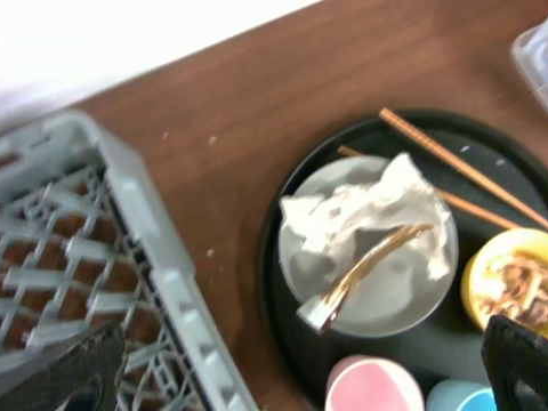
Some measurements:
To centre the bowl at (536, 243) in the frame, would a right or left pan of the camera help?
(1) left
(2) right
2

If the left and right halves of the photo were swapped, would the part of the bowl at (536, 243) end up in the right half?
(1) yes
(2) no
2

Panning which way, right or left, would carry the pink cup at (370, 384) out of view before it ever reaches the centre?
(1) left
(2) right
1

